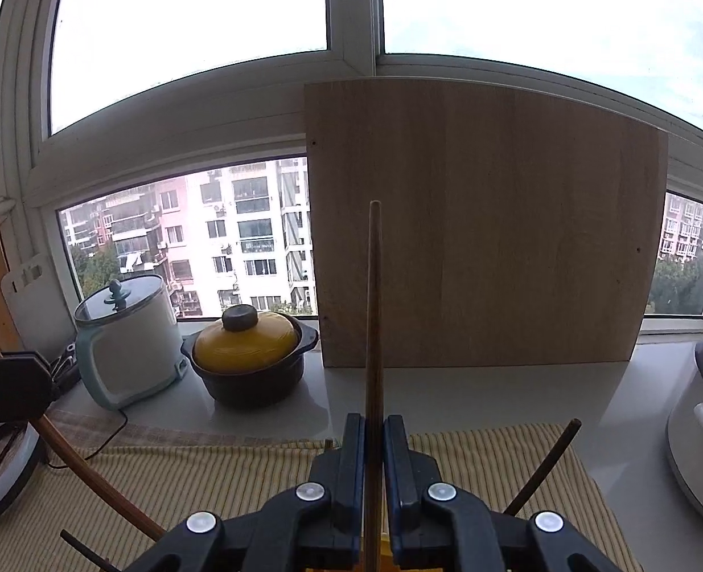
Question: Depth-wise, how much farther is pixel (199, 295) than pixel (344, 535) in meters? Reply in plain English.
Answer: Pixel (199, 295) is farther from the camera than pixel (344, 535) by 0.567 m.

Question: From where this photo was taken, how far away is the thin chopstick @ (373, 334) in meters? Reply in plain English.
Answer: Along the camera's viewing axis, the thin chopstick @ (373, 334) is 0.143 m out.

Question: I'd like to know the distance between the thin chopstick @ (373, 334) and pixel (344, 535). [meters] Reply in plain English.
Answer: The direct distance between the thin chopstick @ (373, 334) and pixel (344, 535) works out to 0.088 m.

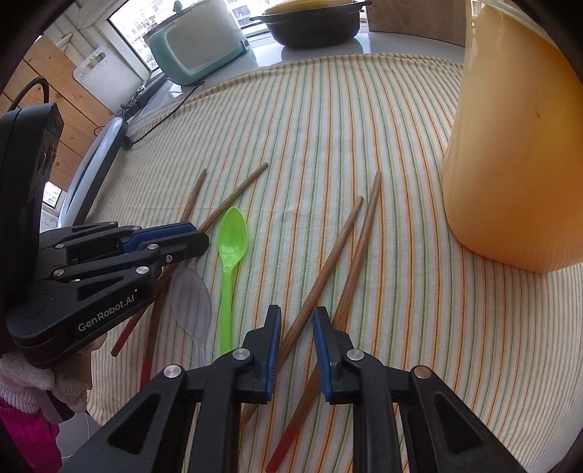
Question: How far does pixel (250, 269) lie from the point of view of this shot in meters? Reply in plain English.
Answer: The distance between the lens and pixel (250, 269) is 0.147 m.

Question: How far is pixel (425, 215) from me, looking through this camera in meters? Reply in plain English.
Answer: The z-distance from the camera to pixel (425, 215) is 0.127 m.

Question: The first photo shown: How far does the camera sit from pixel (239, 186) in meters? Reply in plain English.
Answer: The range from the camera to pixel (239, 186) is 0.543 m.

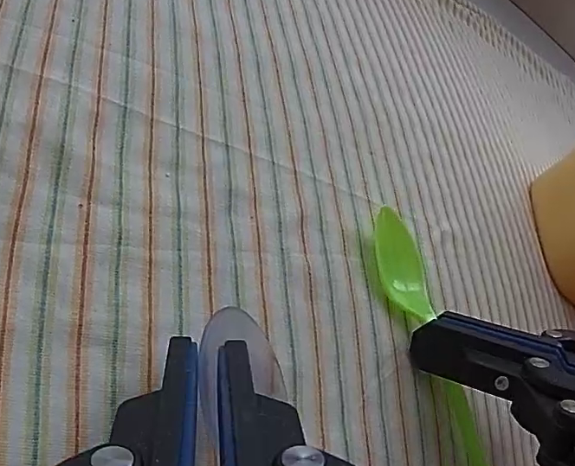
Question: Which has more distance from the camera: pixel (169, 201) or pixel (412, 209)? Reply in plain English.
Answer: In terms of distance to the camera, between pixel (412, 209) and pixel (169, 201) the larger belongs to pixel (412, 209).

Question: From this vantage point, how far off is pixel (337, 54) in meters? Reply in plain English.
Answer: The distance from the camera to pixel (337, 54) is 0.250 m.

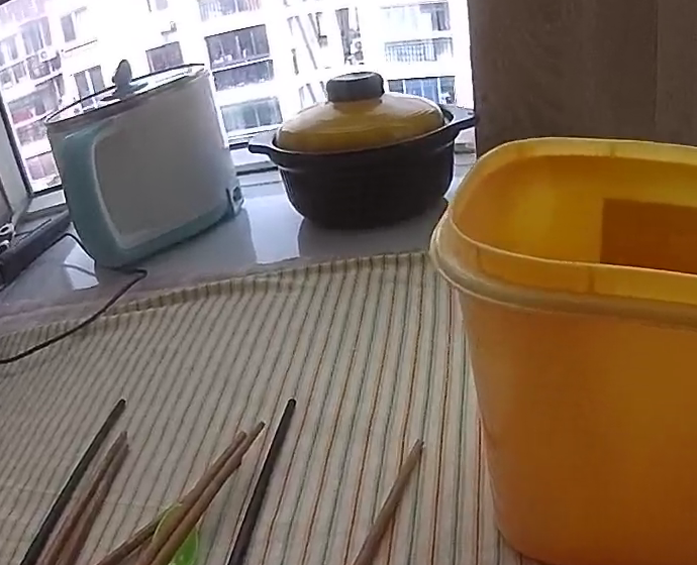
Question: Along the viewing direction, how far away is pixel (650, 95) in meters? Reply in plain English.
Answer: Pixel (650, 95) is at a depth of 0.524 m.

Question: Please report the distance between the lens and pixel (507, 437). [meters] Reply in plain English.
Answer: Pixel (507, 437) lies at roughly 0.192 m from the camera.

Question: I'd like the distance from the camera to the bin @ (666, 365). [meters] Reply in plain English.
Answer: Relative to the camera, the bin @ (666, 365) sits at a depth of 0.145 m.

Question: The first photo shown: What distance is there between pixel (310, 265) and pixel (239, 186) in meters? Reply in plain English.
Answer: Between pixel (310, 265) and pixel (239, 186), the distance is 0.182 m.

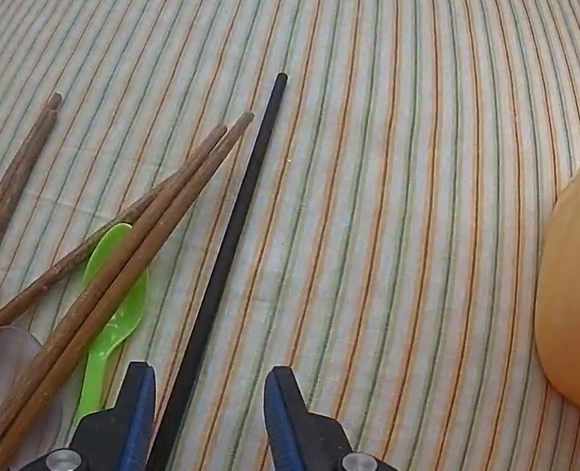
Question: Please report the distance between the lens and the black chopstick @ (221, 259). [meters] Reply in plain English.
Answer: The range from the camera to the black chopstick @ (221, 259) is 0.153 m.

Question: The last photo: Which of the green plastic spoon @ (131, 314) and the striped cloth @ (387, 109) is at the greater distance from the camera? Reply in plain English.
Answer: Comparing the green plastic spoon @ (131, 314) with the striped cloth @ (387, 109), the object at greater depth is the striped cloth.

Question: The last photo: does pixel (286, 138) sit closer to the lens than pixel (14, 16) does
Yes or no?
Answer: yes

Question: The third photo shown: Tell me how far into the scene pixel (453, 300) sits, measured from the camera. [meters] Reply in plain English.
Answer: The estimated depth of pixel (453, 300) from the camera is 0.221 m.

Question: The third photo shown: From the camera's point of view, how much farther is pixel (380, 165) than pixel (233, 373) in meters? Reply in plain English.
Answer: Subtracting the depth of pixel (233, 373) from that of pixel (380, 165) gives 0.127 m.

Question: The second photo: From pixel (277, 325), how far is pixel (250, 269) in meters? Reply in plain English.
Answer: The direct distance between pixel (277, 325) and pixel (250, 269) works out to 0.054 m.

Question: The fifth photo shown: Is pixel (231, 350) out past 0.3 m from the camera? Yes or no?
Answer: no

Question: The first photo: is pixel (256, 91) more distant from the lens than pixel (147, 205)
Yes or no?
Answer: no

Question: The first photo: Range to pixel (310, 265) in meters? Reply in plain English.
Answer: The estimated depth of pixel (310, 265) from the camera is 0.591 m.

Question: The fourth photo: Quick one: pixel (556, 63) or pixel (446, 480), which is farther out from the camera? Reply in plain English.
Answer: As for pixel (446, 480) and pixel (556, 63), the farther away is pixel (556, 63).

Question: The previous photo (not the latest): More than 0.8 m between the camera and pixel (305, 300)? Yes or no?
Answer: no

